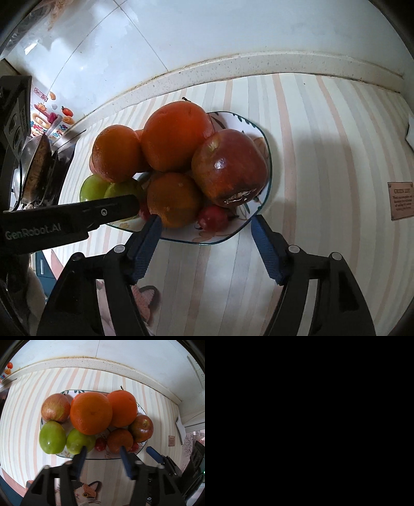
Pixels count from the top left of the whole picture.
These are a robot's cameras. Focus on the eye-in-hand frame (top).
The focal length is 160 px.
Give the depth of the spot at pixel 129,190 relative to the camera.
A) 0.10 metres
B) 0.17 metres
B
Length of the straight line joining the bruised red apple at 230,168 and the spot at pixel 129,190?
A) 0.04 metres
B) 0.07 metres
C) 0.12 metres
C
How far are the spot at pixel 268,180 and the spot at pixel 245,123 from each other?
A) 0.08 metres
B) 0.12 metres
A
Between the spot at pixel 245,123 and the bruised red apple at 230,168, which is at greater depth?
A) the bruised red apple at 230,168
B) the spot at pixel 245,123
B
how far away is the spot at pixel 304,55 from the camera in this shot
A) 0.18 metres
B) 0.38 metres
A
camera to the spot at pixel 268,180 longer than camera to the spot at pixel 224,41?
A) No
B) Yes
A
